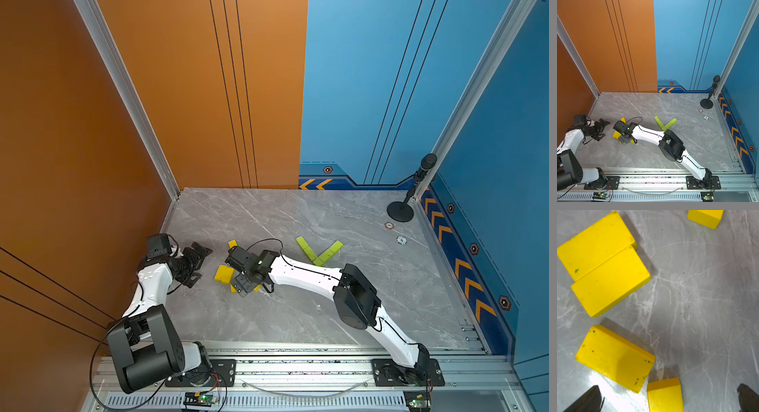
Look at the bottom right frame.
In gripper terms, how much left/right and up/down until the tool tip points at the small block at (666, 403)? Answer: left: 0.4 centimetres; down: 3.0 centimetres
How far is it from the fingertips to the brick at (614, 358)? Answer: 5.3 centimetres
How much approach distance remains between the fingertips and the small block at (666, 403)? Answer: 1.2 centimetres
